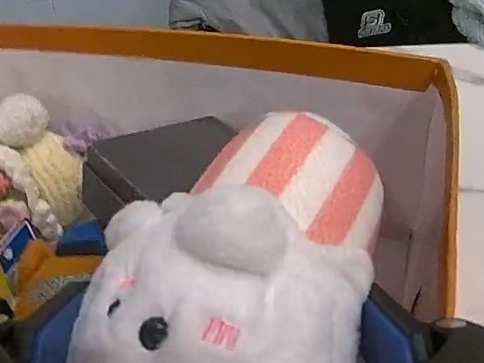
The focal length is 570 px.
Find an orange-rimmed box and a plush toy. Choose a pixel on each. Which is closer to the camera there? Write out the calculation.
Orange-rimmed box: at (126, 80), depth: about 26.8 cm
Plush toy: at (223, 299), depth: about 10.2 cm
Comparison: 10.2 < 26.8
Answer: plush toy
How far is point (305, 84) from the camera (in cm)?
24.0
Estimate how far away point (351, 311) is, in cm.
11.1
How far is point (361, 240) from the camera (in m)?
0.124
